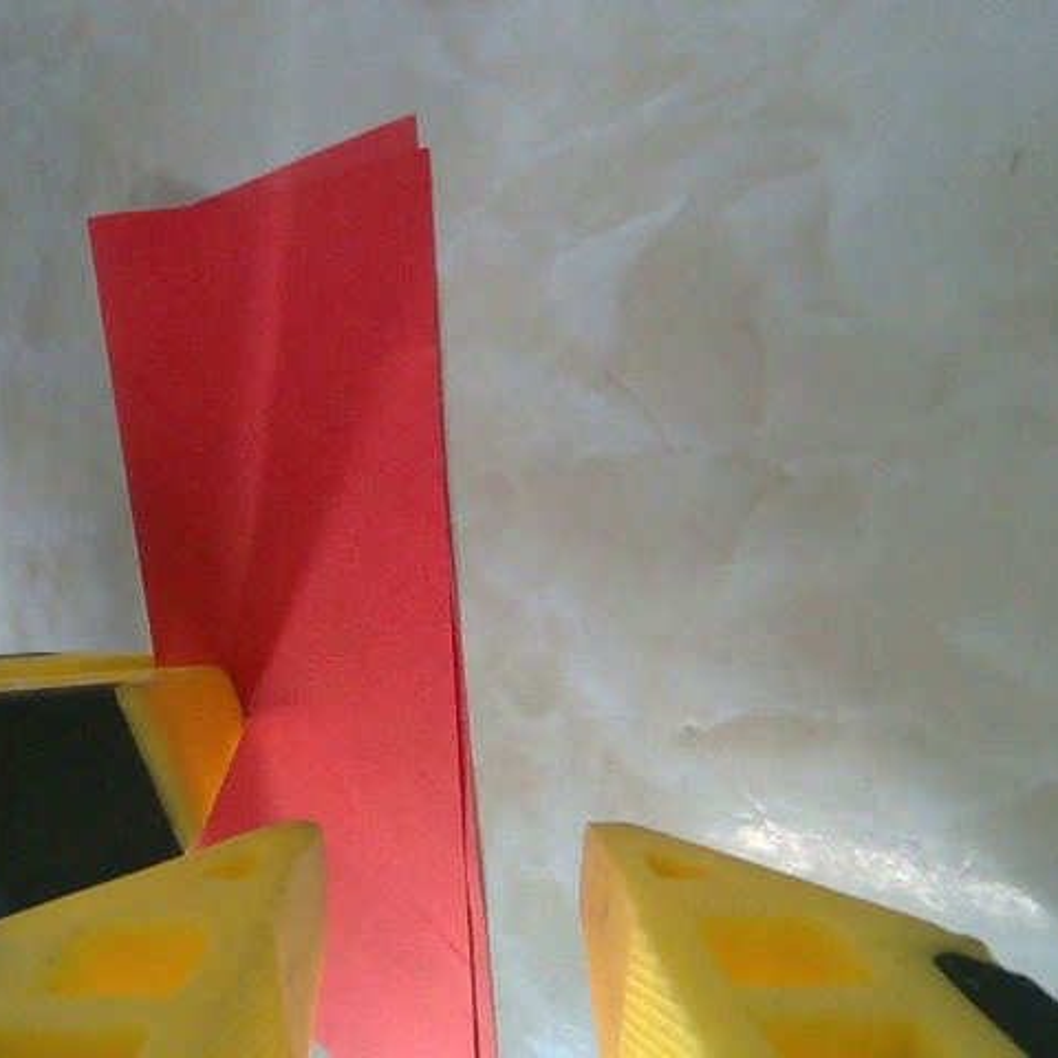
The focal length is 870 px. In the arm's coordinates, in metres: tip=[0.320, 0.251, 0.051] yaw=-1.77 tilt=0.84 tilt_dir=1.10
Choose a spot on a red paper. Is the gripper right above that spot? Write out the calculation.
Red paper: at (265, 307)
Where the gripper would land: (666, 742)
Gap right in the picture ≈ -0.091 m
Gap up in the picture ≈ 0.059 m
Picture right, in the arm's axes = (cos(yaw), sin(yaw)) = (cos(-1.77), sin(-1.77)) = (-0.198, -0.980)
Picture up, in the arm's axes = (-sin(yaw), cos(yaw)) = (0.980, -0.198)
Move = gap right × picture right + gap up × picture up = -0.091 × (-0.198, -0.980) + 0.059 × (0.980, -0.198) = (0.076, 0.077) m
Goal = tip + move = (0.320, 0.251) + (0.076, 0.077) = (0.396, 0.328) m
Distance to move = √(0.076² + 0.077²) = 0.108 m
Lined up (within 0.02 m)? 0.108 ≥ 0.02, so no
